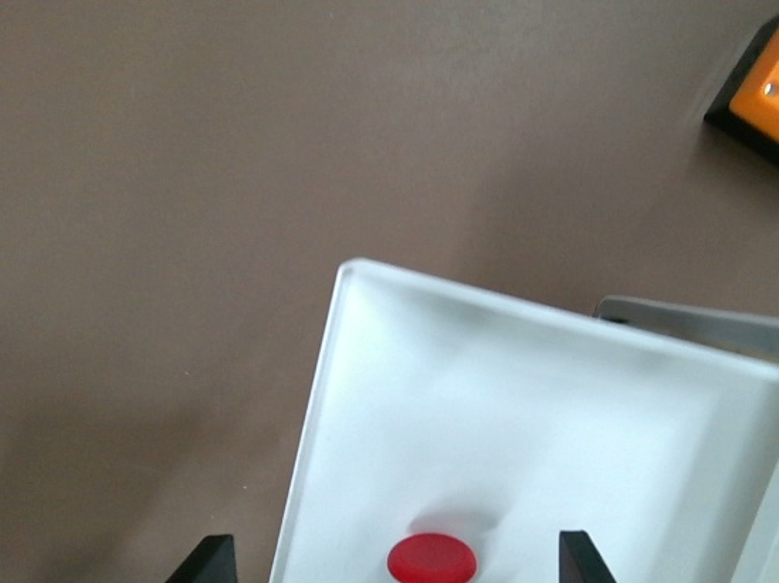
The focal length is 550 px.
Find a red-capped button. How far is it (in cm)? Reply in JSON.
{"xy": [432, 563], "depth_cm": 23.5}
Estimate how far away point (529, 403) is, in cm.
24.8
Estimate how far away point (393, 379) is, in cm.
24.7
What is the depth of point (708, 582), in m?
0.24
